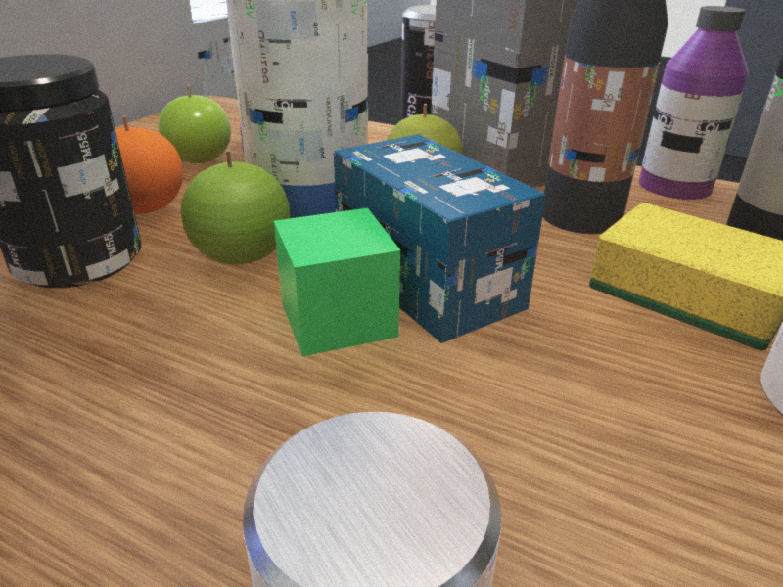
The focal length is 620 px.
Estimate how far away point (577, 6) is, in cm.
39.3
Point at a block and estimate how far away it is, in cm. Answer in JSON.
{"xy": [338, 280], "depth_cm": 30.5}
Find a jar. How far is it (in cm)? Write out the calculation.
Position in the image: (61, 175)
Edge pixels: (70, 56), (70, 287)
Apparent size = 287 - 56 = 231 px
True size ≈ 13.3 cm
Depth = focal length × true size / apparent size = 620 × 13.3 / 231 = 35.7 cm
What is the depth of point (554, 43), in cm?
45.4
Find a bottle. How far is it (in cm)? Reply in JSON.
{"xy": [696, 108], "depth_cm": 46.3}
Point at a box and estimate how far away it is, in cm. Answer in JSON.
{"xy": [446, 230], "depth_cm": 29.7}
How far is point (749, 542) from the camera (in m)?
0.230
